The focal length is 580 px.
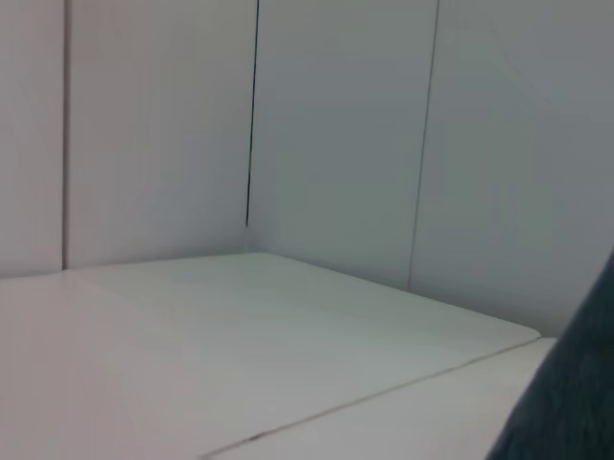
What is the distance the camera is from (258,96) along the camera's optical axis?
1.184 meters

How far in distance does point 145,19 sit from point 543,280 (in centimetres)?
74.2

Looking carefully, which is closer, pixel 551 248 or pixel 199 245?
pixel 551 248

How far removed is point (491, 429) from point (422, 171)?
52.9 centimetres

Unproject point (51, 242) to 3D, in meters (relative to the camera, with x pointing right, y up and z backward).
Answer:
(-0.389, -0.015, -0.921)

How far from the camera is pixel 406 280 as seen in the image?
96.7 centimetres

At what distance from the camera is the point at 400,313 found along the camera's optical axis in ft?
2.626

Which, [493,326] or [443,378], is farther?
[493,326]

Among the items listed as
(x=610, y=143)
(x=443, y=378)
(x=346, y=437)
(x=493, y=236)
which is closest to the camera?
(x=346, y=437)

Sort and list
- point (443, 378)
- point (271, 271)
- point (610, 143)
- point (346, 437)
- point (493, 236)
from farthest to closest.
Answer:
point (271, 271), point (493, 236), point (610, 143), point (443, 378), point (346, 437)

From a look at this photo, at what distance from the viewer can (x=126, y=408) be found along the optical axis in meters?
0.468

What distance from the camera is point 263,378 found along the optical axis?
547 mm

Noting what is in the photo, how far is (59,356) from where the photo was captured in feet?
1.861

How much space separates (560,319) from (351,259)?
36.9cm

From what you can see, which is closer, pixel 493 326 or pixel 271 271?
pixel 493 326

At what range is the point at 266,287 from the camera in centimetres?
90.6

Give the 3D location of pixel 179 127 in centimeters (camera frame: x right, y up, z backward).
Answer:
(-21.9, 19.2, -106.3)

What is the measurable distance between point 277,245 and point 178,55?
40.5 cm

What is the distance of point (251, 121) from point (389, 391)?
2.548ft

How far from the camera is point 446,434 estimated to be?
18.06 inches

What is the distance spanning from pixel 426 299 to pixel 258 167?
477 millimetres

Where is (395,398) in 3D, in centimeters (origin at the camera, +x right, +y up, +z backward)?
(8.4, -14.6, -52.0)

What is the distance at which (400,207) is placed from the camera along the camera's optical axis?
3.171 ft
